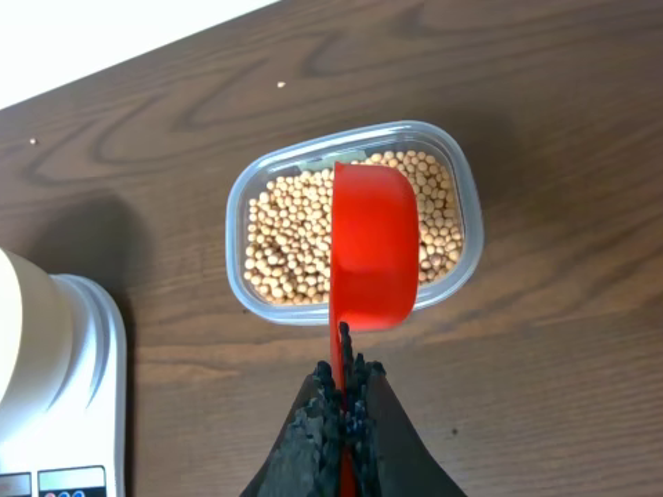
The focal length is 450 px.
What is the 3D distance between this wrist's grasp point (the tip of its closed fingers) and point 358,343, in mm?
234

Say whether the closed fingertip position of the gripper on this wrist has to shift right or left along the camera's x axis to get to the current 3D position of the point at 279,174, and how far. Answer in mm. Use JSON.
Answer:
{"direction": "left", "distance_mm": 36}

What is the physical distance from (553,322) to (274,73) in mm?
317

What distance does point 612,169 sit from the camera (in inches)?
12.00

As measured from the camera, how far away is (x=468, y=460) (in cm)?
28.4

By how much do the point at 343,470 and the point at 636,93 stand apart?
1.174 feet

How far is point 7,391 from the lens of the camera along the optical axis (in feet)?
0.933

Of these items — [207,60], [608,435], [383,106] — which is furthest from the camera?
[207,60]

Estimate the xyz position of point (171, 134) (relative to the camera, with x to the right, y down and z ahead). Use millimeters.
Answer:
(-156, -112, 437)

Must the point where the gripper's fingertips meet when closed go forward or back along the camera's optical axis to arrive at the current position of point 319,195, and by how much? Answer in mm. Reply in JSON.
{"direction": "forward", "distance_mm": 215}

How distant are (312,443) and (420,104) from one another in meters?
0.337

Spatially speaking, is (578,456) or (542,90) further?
(542,90)

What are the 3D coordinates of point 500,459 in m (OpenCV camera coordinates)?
(0.106, 0.131, 0.279)

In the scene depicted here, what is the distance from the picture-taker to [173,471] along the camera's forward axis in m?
0.343

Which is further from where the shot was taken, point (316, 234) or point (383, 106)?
point (383, 106)

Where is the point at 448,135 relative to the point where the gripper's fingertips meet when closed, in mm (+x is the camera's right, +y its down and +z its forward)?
(70, -102, 173)

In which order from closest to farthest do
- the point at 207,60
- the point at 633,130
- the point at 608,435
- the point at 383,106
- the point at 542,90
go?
the point at 608,435
the point at 633,130
the point at 542,90
the point at 383,106
the point at 207,60

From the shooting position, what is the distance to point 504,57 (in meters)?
0.352

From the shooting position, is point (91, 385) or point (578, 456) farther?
point (91, 385)

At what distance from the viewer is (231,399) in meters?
0.344

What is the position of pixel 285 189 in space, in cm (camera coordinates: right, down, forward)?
(-3.2, -4.1, 31.2)

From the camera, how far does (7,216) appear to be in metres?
0.479

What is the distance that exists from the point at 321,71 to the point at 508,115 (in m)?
0.169

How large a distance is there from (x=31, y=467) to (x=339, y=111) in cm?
38.7

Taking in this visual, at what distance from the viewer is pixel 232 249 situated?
29.5 centimetres

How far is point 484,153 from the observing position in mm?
335

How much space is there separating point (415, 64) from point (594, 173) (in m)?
0.166
